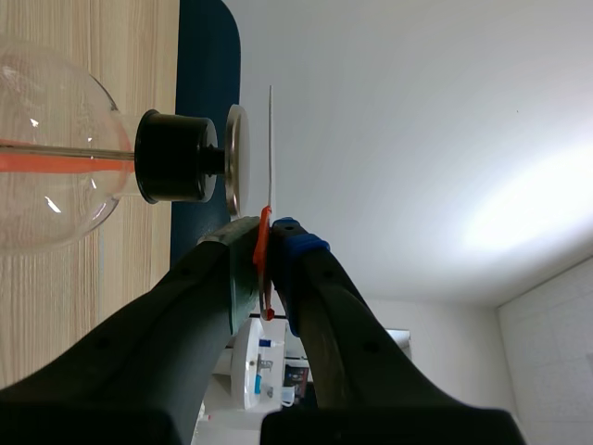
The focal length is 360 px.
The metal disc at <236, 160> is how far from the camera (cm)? 14
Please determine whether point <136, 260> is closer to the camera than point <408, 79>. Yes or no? Yes.
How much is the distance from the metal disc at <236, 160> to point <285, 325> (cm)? 250
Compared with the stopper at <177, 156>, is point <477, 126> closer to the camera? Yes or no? No.
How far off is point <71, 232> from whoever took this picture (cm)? 15
